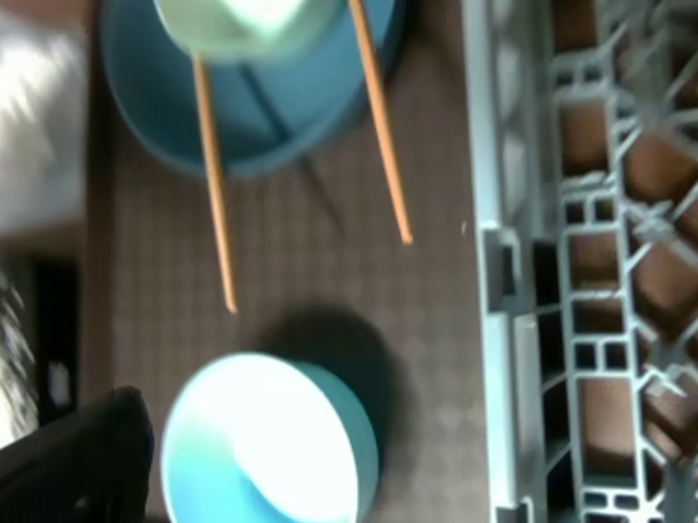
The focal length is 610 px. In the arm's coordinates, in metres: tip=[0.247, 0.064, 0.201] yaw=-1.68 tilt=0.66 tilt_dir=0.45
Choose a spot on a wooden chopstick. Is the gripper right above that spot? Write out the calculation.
Wooden chopstick: at (371, 62)
Where the gripper would land: (606, 338)
Gap right in the image: about -0.099 m
Gap up in the image: about 0.130 m
Image right, in the arm's axes = (cos(yaw), sin(yaw)) = (cos(-1.68), sin(-1.68)) = (-0.109, -0.994)
Image up, in the arm's axes = (-sin(yaw), cos(yaw)) = (0.994, -0.109)
Move = gap right * image right + gap up * image up = -0.099 * (-0.109, -0.994) + 0.130 * (0.994, -0.109) = (0.140, 0.084) m
Target = tip + move = (0.247, 0.064) + (0.140, 0.084) = (0.387, 0.148) m
Length of the move = sqrt(0.140^2 + 0.084^2) = 0.163 m
Lined up (within 0.02 m)? 0.163 >= 0.02, so no
